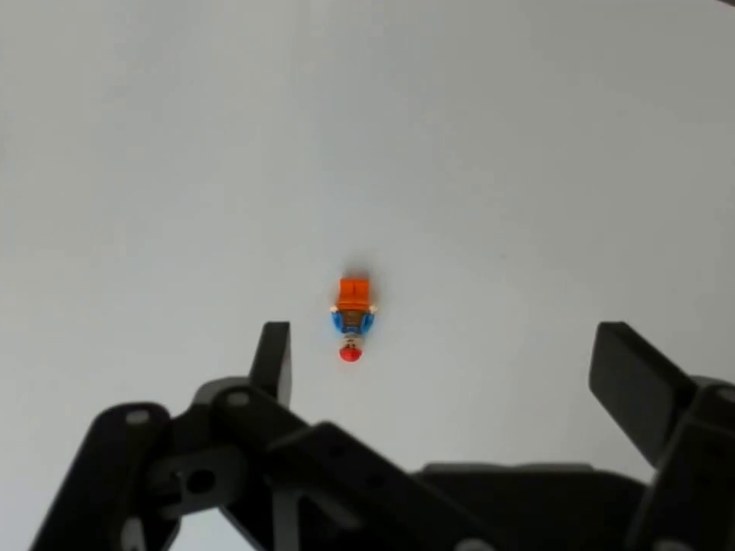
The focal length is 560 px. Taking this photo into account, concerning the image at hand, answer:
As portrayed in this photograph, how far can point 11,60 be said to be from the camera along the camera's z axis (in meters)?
0.304

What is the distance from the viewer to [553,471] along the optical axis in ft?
0.322

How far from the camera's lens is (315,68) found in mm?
312

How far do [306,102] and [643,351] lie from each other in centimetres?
22.9

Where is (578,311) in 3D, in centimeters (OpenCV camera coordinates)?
(11.5, 2.0, 31.5)

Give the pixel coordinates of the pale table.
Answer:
(150,229)

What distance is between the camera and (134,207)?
304mm

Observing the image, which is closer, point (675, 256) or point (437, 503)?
point (437, 503)

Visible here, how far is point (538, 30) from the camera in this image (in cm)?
31.9

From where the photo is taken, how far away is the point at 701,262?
320 mm

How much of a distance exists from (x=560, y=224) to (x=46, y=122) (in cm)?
29.0

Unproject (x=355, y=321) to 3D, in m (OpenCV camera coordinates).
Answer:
(-0.007, 0.024, 0.295)

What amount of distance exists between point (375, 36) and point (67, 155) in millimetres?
183

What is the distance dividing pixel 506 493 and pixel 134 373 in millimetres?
258

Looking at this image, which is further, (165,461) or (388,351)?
(388,351)

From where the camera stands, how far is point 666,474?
8.8 cm

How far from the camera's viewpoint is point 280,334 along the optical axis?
0.145m

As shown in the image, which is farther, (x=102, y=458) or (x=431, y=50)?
(x=431, y=50)
